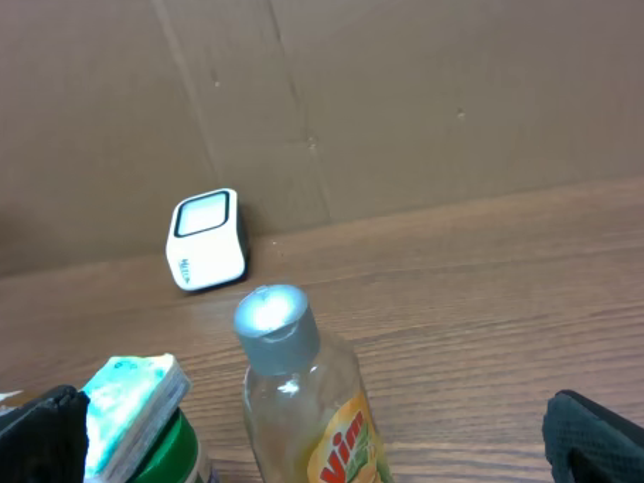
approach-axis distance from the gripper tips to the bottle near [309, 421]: 67 mm.
